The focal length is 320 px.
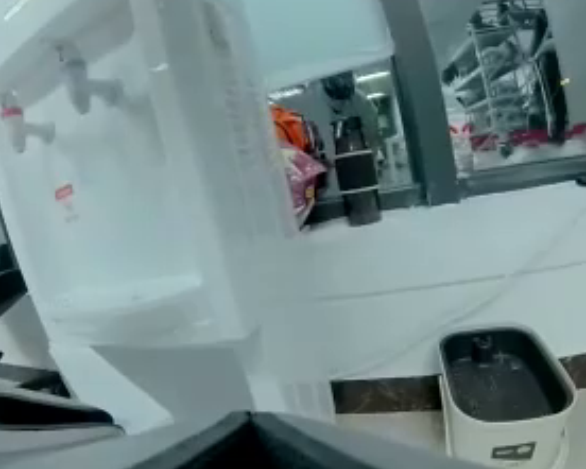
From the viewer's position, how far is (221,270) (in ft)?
0.831

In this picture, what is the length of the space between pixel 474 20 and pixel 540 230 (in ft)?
2.192

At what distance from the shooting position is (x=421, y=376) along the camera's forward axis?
0.582 meters

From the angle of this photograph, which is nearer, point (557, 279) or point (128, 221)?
point (128, 221)

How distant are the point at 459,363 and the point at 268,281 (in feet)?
1.404

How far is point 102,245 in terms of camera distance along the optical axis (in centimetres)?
30.9

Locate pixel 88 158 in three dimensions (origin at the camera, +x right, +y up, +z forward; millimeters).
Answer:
(-212, 83, 292)

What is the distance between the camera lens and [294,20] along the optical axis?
32.13 inches

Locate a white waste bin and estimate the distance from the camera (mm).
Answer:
[514, 442], 324 mm

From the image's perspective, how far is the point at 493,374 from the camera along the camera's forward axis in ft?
1.610

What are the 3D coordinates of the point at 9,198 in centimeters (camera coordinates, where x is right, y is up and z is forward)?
(-33.5, 4.8, 29.9)

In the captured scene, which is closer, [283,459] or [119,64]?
[283,459]

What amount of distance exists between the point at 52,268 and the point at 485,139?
1021mm

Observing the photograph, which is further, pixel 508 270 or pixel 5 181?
pixel 508 270

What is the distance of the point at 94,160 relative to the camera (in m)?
0.291

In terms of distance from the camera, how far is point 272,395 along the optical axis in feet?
1.047

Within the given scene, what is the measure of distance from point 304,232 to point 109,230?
55.5 cm

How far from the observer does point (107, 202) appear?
0.975ft
